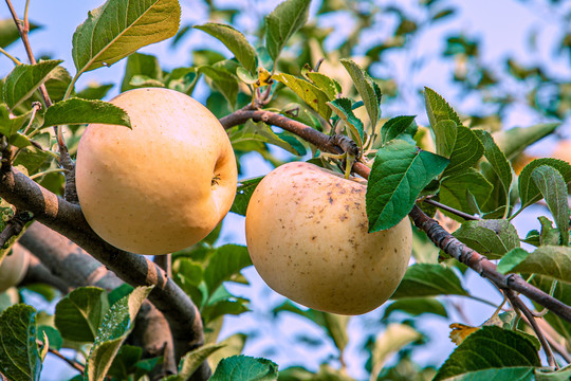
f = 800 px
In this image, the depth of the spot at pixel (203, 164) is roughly 37.6 centimeters.
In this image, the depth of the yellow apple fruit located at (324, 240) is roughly 37.2 centimeters.
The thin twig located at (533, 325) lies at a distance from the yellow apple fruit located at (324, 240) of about 10.1 centimeters.
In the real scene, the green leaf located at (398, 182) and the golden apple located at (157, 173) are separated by 10.8 centimeters, point to point.
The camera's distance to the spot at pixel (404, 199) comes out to 35.5 centimeters.
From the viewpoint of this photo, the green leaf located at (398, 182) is 35.8 centimeters away.
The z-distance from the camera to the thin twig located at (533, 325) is 35.9 centimeters.
